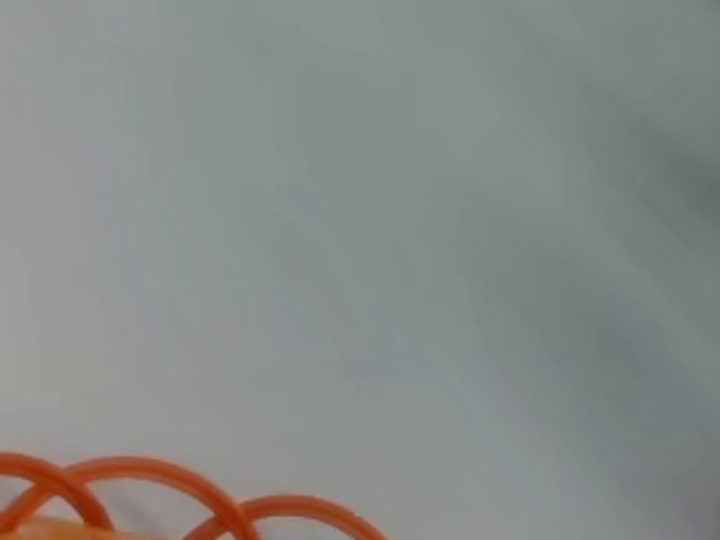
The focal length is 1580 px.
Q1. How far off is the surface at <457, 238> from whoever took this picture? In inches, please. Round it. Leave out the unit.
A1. 19

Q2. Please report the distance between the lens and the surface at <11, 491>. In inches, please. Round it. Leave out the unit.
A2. 13

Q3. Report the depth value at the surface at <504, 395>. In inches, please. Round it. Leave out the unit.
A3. 17

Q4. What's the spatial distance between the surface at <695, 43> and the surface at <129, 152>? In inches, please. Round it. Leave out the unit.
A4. 13

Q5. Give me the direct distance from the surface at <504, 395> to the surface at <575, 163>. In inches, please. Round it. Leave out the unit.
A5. 5

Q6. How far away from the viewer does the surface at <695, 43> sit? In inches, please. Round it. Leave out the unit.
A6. 26

